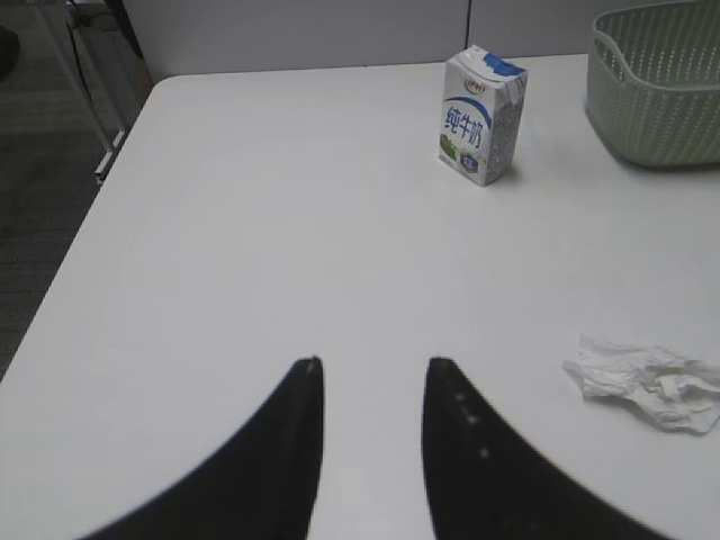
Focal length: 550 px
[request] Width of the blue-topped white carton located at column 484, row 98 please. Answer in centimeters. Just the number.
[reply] 6.9
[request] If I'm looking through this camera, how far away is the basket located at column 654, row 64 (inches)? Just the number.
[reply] 23.0
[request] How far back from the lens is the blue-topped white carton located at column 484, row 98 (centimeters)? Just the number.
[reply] 46.0
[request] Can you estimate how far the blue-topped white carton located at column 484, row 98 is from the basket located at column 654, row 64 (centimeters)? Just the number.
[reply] 25.0
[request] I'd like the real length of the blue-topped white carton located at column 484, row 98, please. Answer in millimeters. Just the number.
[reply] 110
